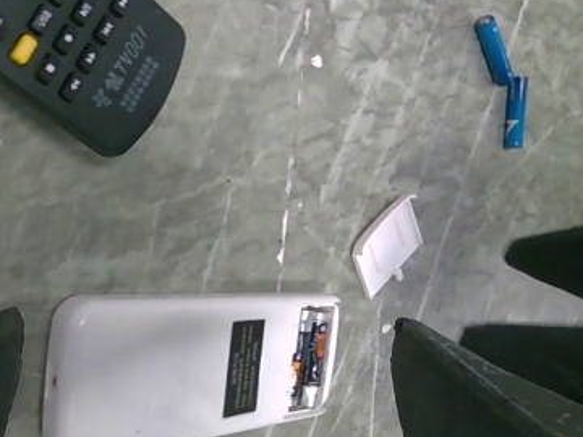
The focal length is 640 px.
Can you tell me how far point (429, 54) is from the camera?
1.114 feet

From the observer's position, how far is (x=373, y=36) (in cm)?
30.4

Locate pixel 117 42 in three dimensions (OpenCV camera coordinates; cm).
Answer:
(-5.0, -5.0, 17.9)

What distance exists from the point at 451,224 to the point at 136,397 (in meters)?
0.228

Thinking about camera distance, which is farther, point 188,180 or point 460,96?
point 460,96

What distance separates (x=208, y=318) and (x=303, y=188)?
8.2 cm

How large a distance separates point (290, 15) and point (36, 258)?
0.468 feet

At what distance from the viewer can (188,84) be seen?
0.752 feet

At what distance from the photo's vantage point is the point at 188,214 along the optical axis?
234 millimetres

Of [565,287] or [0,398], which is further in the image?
[565,287]

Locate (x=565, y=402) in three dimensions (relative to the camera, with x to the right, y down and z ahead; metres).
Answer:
(0.041, 0.027, 0.097)

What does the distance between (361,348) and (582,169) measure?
0.917ft

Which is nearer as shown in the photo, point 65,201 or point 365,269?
point 65,201

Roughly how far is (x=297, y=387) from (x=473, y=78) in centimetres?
21.1

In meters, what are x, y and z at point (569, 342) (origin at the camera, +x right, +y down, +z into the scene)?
(0.097, 0.044, 0.229)

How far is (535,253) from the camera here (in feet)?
0.973

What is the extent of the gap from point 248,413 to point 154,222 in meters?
0.083

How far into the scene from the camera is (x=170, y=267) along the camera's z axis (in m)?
0.231

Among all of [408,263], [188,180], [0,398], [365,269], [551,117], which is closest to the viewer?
[0,398]

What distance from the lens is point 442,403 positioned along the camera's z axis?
0.373ft

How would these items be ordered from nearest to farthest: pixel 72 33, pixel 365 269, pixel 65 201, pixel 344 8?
pixel 72 33, pixel 65 201, pixel 344 8, pixel 365 269

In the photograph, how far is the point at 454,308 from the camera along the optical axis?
384 mm

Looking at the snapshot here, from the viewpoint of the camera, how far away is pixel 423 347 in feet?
0.413
